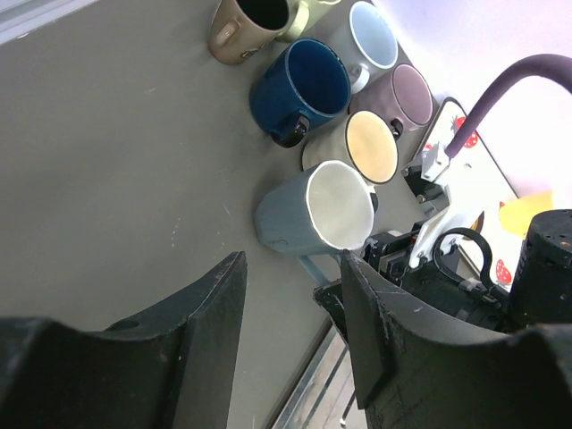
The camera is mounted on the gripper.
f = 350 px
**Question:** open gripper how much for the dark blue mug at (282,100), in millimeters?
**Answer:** 81 mm

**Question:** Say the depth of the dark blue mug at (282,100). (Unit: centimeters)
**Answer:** 36.5 cm

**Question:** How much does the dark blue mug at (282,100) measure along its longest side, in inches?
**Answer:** 4.6 in

